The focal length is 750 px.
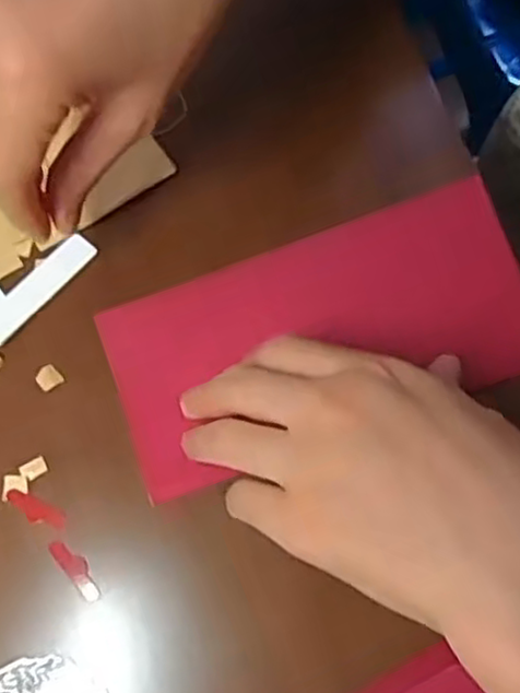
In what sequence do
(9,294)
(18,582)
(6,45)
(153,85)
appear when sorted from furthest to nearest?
(9,294), (18,582), (153,85), (6,45)

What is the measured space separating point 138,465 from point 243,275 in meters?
0.09

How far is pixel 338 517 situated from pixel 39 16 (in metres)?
0.17

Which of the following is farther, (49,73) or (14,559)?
(14,559)

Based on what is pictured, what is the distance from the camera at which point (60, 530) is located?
0.30m

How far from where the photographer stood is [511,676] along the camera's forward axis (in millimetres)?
175

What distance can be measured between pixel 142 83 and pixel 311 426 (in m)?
0.12

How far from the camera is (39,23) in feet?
0.72

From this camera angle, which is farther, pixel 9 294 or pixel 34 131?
pixel 9 294

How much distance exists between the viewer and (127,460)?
307 mm

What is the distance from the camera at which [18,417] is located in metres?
0.31

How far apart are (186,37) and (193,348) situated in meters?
0.12

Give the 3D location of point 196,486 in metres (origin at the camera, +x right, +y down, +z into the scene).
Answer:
(-0.025, 0.056, 0.298)

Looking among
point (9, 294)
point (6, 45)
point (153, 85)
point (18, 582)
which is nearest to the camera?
point (6, 45)

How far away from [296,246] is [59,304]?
0.346 ft

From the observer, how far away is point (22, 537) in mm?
298

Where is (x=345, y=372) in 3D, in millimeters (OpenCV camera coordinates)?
(27, 8, 238)

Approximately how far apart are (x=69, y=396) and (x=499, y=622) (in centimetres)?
19.9

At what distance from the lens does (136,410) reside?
0.31 meters

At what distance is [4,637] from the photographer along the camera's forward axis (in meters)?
0.28

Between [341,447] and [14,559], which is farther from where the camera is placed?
[14,559]

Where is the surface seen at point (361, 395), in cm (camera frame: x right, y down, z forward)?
(3.1, 1.5, 22.9)

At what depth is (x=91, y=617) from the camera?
0.930 feet
